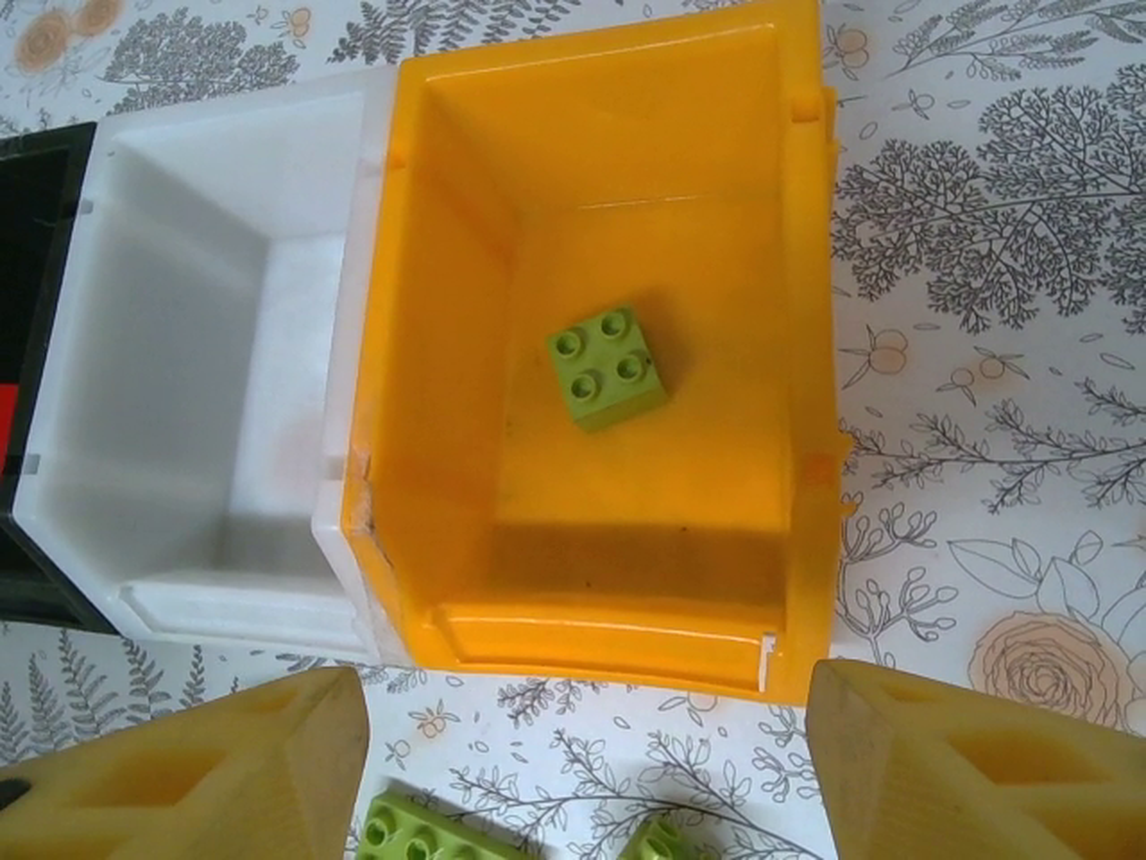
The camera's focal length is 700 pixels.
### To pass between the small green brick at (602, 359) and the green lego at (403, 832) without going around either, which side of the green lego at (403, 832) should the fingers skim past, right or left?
right

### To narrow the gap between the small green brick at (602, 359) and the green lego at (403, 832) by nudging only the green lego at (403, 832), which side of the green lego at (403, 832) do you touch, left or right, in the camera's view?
left

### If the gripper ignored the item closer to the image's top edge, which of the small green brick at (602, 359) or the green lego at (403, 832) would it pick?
the green lego

